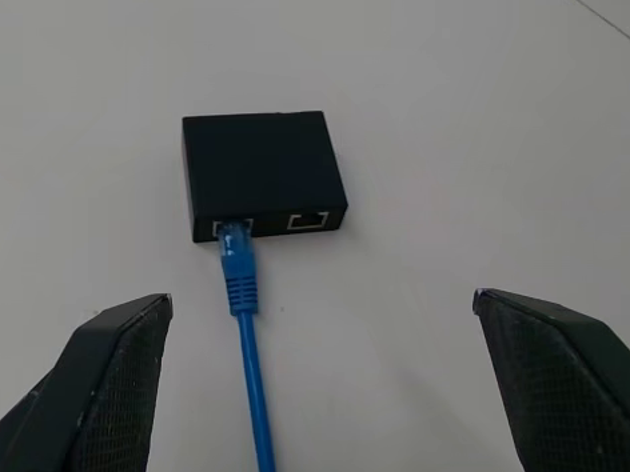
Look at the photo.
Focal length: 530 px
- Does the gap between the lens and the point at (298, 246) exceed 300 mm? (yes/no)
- no
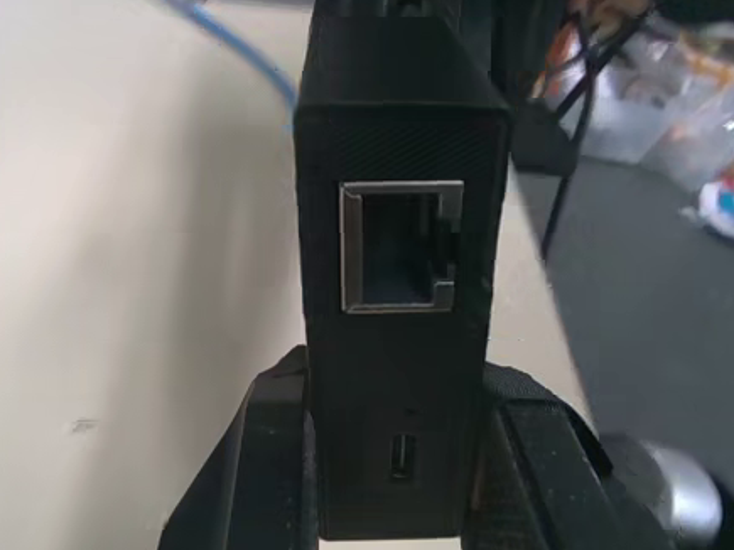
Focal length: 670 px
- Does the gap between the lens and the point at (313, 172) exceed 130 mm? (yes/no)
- no
